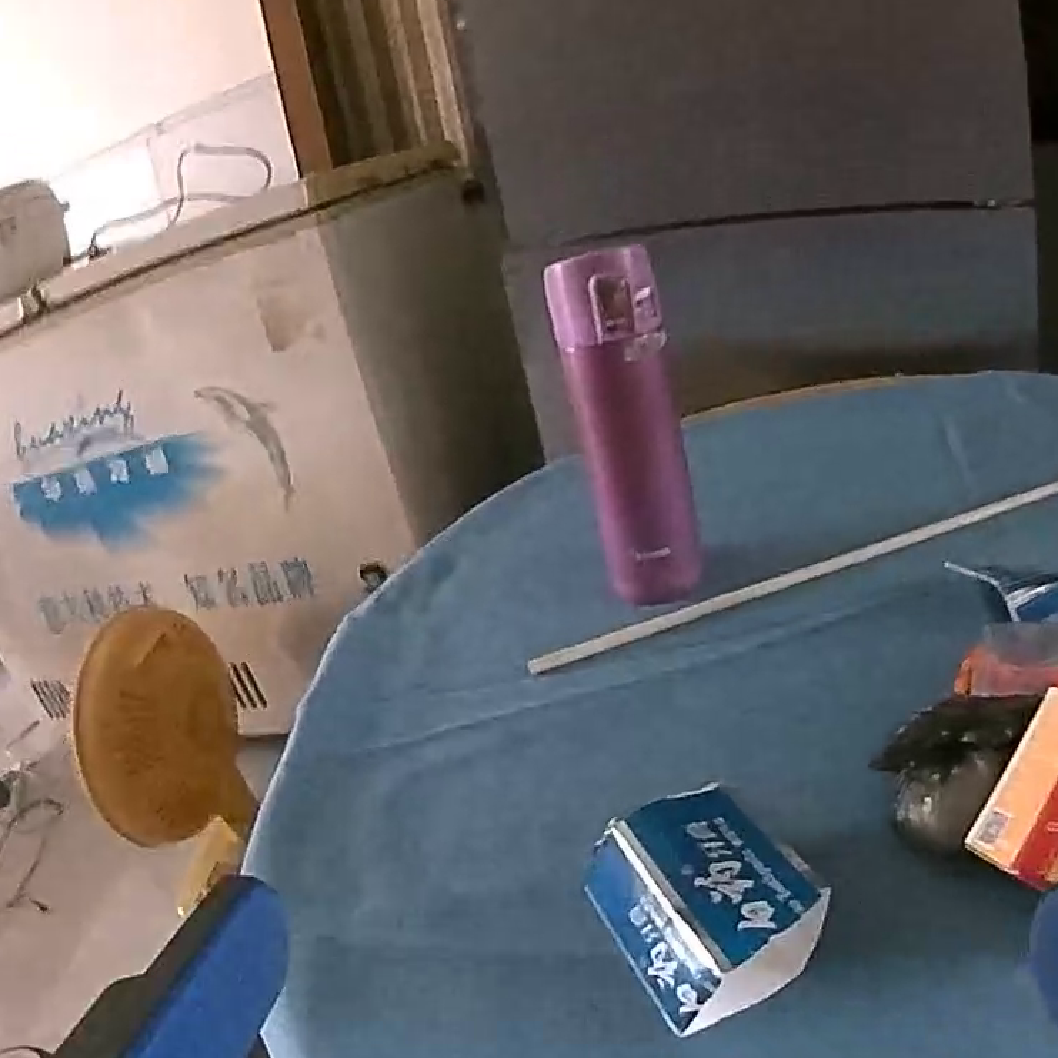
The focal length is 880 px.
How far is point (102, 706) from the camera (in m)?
0.972
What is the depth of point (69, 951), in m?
1.146
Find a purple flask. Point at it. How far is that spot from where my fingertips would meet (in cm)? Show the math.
Where the fingertips would meet: at (653, 857), depth ≈ 13.1 cm
Purple flask: at (623, 430), depth ≈ 51.5 cm
Ahead = object depth - fingertip depth = 51.5 - 13.1 = 38.4 cm
Right of the fingertips ≈ -1.9 cm
Down from the fingertips ≈ -15.3 cm
Distance = √(ahead² + right² + down²) = √(38.4² + (-1.9)² + (-15.3)²) = 41.4 cm
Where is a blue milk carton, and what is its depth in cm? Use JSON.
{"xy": [704, 918], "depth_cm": 32.3}
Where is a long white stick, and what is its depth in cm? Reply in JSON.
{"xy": [858, 558], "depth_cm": 57.9}
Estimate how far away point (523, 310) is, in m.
0.931
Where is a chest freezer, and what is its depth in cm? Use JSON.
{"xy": [144, 451], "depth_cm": 113.6}
